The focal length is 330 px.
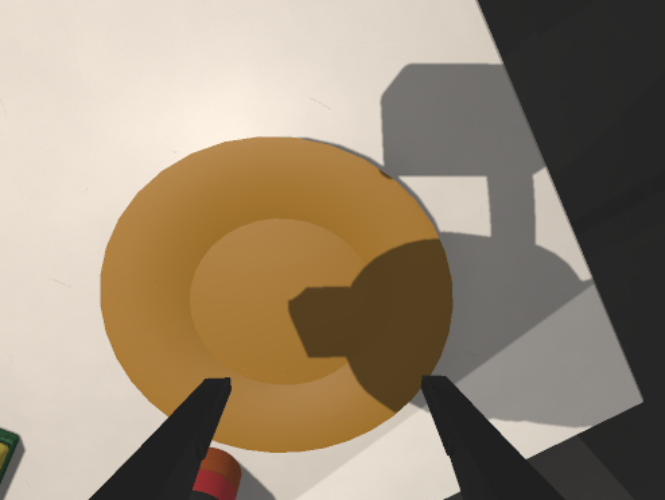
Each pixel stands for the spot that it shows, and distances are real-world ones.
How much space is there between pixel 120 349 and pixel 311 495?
0.516 feet

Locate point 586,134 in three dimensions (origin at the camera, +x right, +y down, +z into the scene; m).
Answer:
(0.699, -0.319, 0.887)

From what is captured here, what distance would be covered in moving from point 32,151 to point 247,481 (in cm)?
22.1

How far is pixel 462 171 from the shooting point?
0.159 metres

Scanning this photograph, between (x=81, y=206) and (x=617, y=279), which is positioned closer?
(x=81, y=206)

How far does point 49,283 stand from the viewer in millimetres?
170

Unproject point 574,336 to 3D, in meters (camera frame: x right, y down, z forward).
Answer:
(0.142, 0.050, 0.190)

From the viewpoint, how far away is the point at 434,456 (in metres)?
0.214

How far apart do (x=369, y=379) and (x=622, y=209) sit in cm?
115.8

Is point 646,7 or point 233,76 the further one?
point 646,7

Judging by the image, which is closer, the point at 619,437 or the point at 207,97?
the point at 207,97

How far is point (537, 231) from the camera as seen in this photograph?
0.557 ft

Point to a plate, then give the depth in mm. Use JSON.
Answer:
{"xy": [277, 291], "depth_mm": 171}

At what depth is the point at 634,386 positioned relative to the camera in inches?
7.98

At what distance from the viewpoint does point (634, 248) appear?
3.265 feet

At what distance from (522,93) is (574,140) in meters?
0.203

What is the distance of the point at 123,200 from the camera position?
0.158 metres

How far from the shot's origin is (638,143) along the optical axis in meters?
0.899
